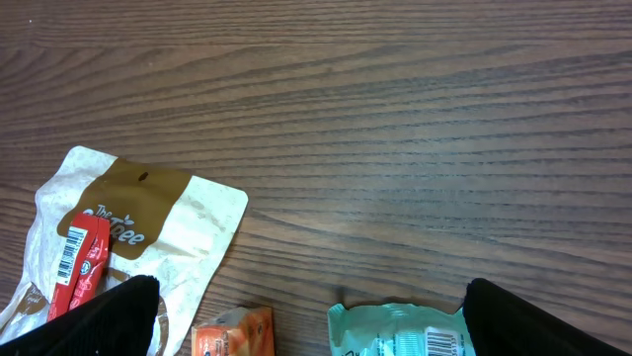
| gripper lateral delta to the barcode @ (77,233) (cm; count right as positive) | -14.4 |
| TCP line-up move for the snack bag @ (235,335) (cm; count right and up as positive) | (-3.6, -5.8) |
| lateral and vertical TCP move to the teal packet (cm; count right and up as positive) | (4.1, -6.8) |
| the teal packet along-axis offset from the fingertips (cm) | 4.5 |
| the barcode @ (77,233) depth value (cm) | 19.3 |
